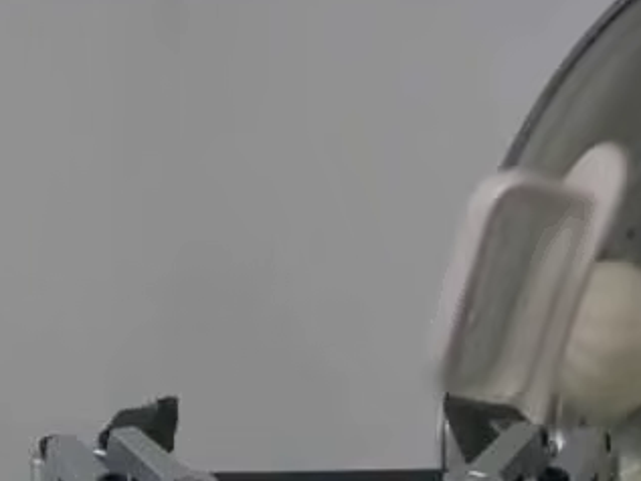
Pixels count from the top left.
Q: How far is the white handle at (524,279) from me, looking through this camera? Answer in a sentence.
A: The distance from the camera to the white handle at (524,279) is 25.6 cm.
Q: Camera-to-spot at (77,156) range? Answer in a sentence.
A: In camera coordinates, the spot at (77,156) has a depth of 57.4 cm.
Q: please estimate depth for the spot at (334,479)
Answer in a sentence.
A: The image puts the spot at (334,479) at a depth of 17.6 cm.
Q: How far does the spot at (243,176) lie from the point of view of this shot? Answer in a sentence.
A: The distance from the camera to the spot at (243,176) comes out to 59.5 cm.
Q: Looking at this photo, what's the depth of the spot at (498,391)? Tell me briefly.
A: The depth of the spot at (498,391) is 26.8 cm.
